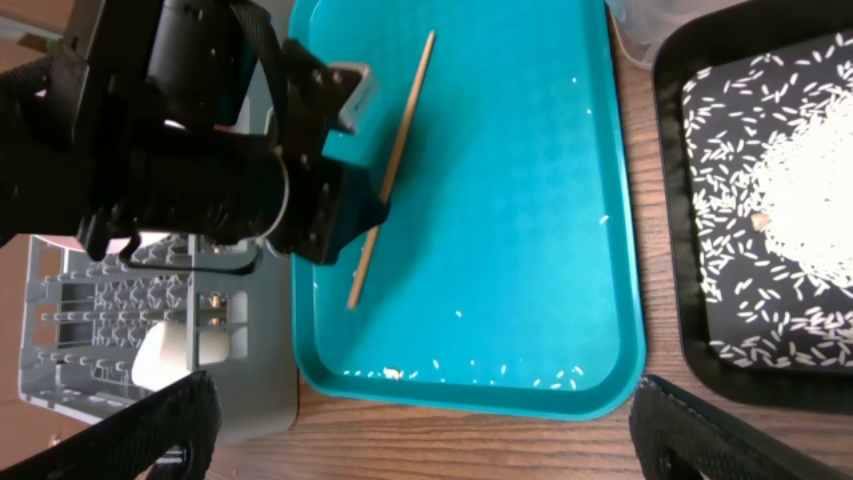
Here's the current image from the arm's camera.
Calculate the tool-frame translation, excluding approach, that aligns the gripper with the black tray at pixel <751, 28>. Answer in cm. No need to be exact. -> right: 16 centimetres / up: 8 centimetres
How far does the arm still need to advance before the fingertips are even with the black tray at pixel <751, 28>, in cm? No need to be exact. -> about 17 centimetres
